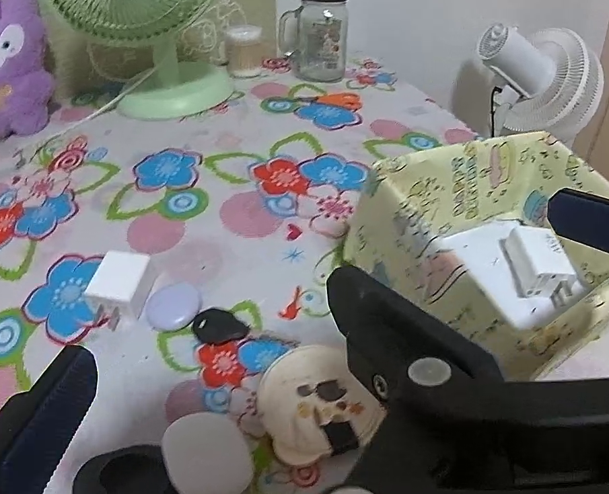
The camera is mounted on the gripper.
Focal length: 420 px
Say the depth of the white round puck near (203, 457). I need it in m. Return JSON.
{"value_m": 0.199}
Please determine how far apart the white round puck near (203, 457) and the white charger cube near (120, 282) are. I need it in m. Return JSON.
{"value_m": 0.139}
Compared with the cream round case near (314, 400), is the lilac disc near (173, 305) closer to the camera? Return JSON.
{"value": false}
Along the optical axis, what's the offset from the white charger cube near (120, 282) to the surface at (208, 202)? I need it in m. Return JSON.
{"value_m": 0.104}
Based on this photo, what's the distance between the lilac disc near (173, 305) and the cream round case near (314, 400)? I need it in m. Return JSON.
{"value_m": 0.121}
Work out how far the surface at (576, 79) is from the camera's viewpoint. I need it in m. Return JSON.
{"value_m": 0.627}
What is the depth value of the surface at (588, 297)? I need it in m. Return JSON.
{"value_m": 0.185}
